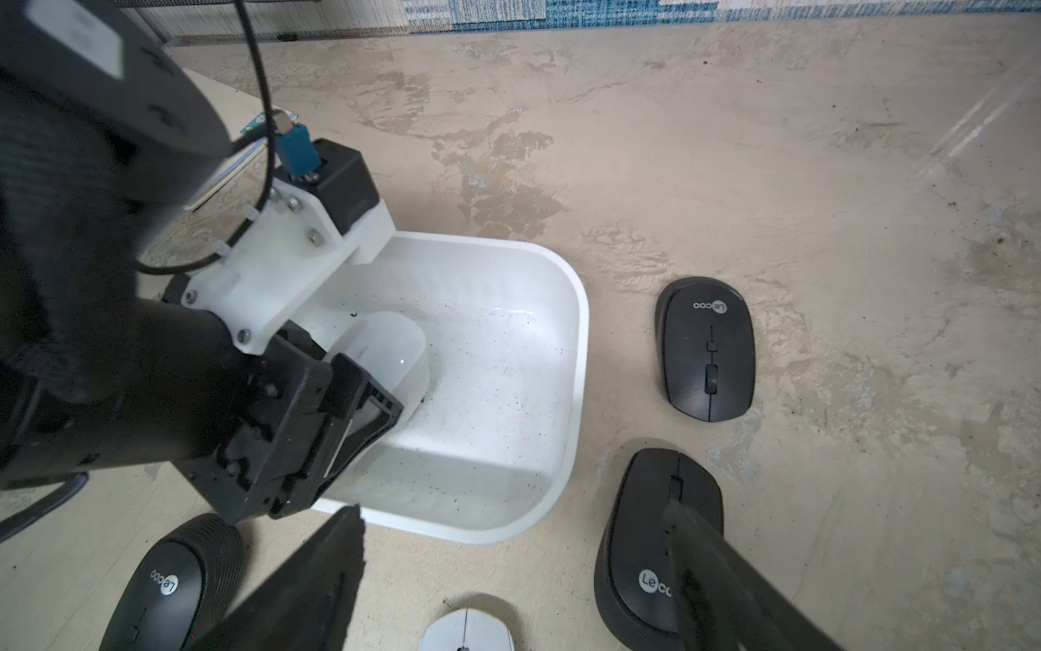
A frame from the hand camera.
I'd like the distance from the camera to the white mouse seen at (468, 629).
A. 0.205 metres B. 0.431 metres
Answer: A
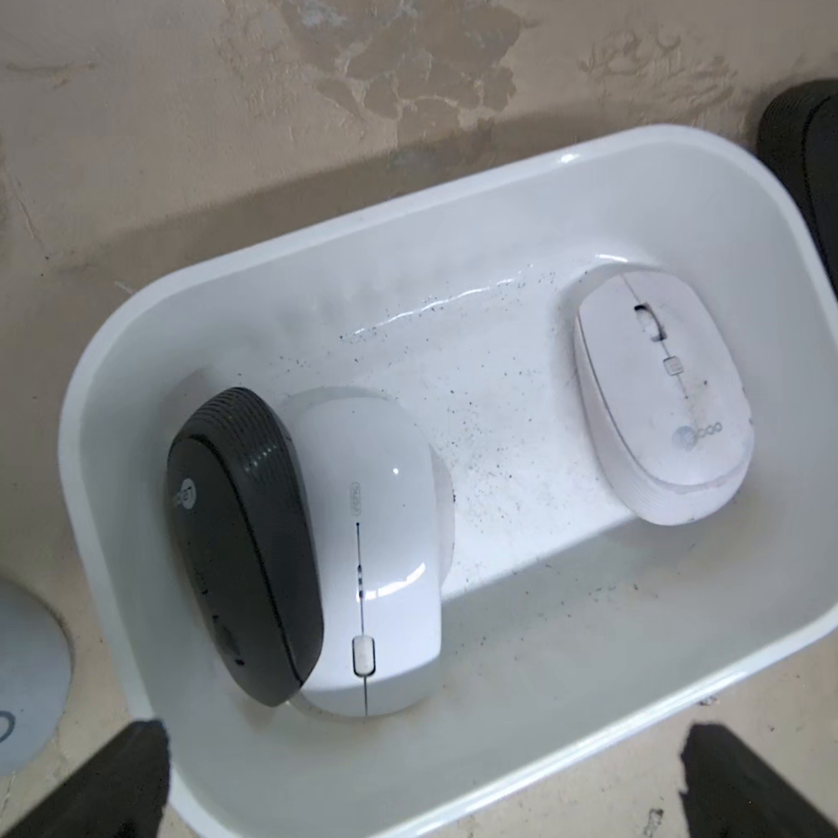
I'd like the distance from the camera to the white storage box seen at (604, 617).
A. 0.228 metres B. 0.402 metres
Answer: A
